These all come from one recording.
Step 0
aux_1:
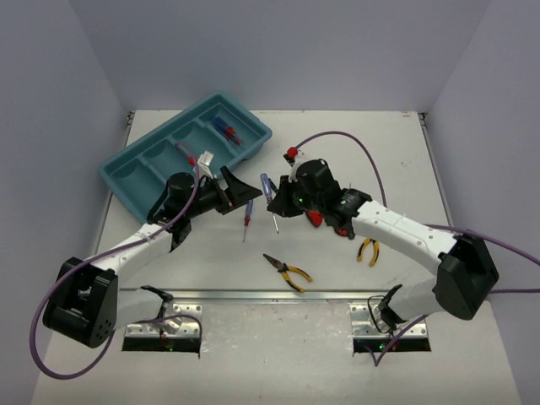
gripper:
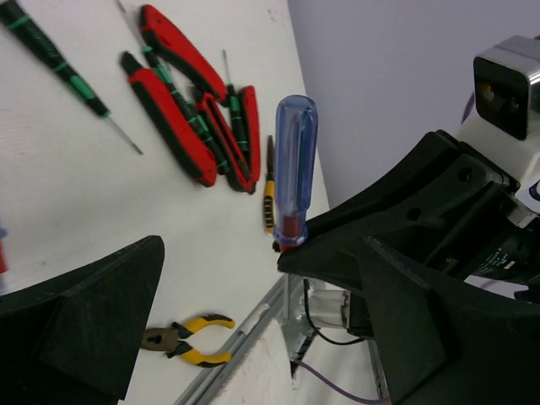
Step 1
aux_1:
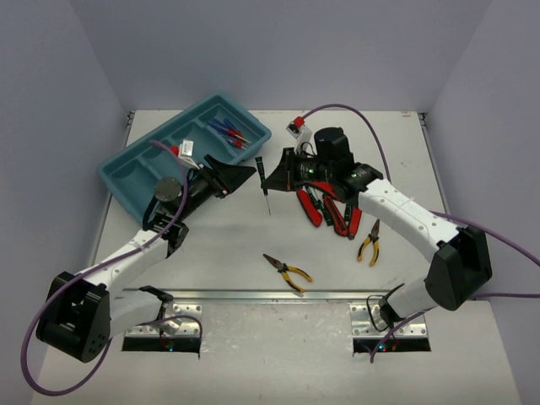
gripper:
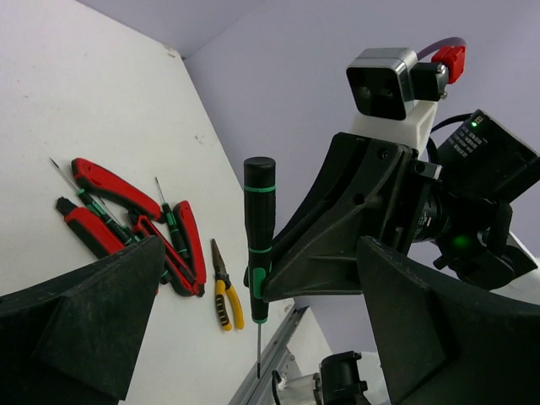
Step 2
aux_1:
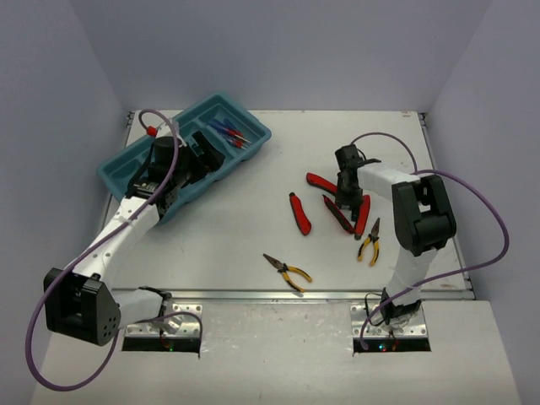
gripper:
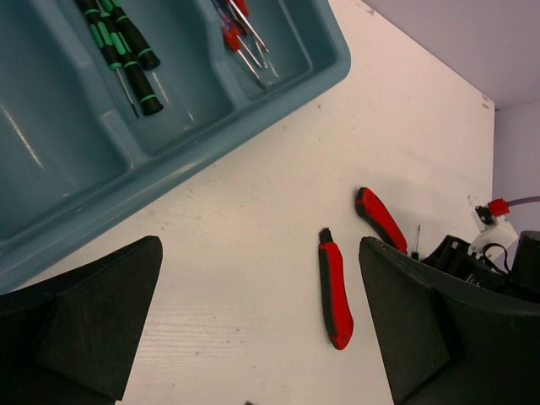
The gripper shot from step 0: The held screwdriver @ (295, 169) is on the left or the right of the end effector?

right

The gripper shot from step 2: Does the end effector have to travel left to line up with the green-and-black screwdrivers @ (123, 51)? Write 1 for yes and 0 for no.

1

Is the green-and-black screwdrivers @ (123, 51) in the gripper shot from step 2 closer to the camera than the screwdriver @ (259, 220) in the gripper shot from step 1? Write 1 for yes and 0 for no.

0

